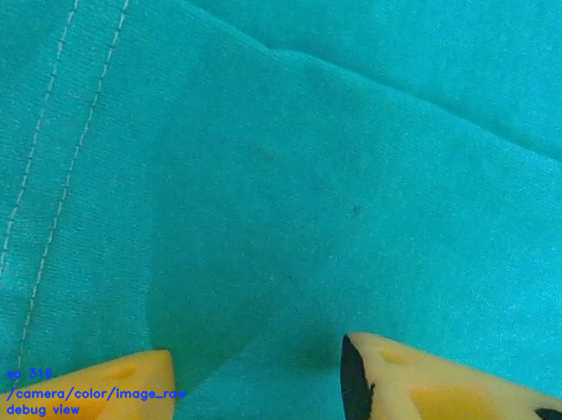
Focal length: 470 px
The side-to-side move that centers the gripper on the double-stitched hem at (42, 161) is 3.6 cm to the left.
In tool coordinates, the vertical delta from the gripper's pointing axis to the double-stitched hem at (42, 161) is 4.1 cm up.
